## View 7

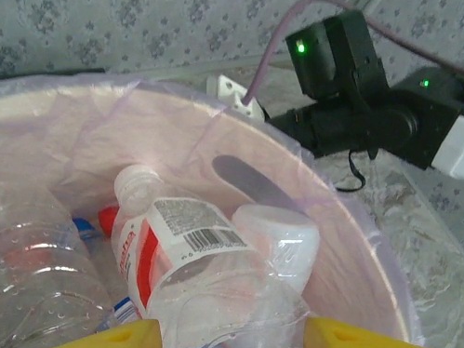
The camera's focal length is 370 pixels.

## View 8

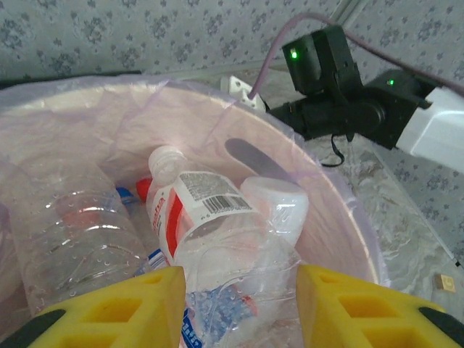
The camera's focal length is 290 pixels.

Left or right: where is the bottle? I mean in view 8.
Left
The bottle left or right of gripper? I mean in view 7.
Left
